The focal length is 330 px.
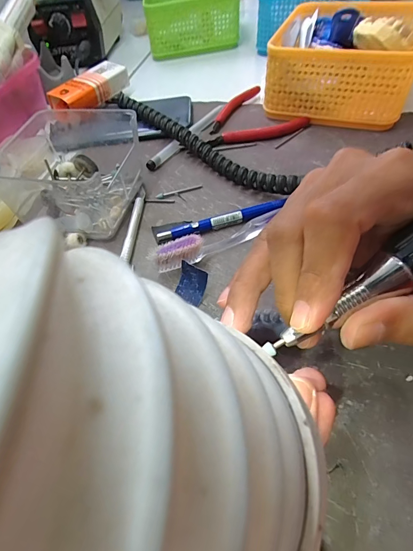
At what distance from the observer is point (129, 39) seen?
1.878 ft

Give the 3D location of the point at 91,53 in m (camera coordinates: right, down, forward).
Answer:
(-0.169, -0.321, 0.486)

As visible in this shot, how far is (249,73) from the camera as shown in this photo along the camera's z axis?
478mm

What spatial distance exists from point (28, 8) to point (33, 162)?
0.661 ft

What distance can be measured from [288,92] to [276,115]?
0.024 meters

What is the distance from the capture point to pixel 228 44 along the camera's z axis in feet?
1.619

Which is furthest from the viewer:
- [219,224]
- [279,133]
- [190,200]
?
[279,133]

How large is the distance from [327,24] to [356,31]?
0.034m

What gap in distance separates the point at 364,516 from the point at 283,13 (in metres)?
0.510

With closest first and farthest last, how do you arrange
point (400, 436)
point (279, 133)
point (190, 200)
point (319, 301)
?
point (319, 301), point (400, 436), point (190, 200), point (279, 133)

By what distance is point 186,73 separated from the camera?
49.9 centimetres

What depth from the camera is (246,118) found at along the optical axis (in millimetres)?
380

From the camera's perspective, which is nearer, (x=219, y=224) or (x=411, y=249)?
(x=411, y=249)

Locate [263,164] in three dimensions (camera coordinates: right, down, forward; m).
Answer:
(0.051, -0.101, 0.319)

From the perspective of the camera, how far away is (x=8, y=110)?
1.178ft

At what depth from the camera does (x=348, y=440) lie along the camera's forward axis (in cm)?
17.1

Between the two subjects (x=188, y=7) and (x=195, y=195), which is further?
(x=188, y=7)

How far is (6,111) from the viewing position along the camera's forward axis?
14.07 inches

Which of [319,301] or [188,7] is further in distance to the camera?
[188,7]

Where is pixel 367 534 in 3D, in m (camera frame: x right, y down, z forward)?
(0.069, 0.113, 0.148)

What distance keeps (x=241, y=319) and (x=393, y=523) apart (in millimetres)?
111

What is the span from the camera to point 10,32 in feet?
1.132

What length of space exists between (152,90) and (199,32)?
0.337 feet
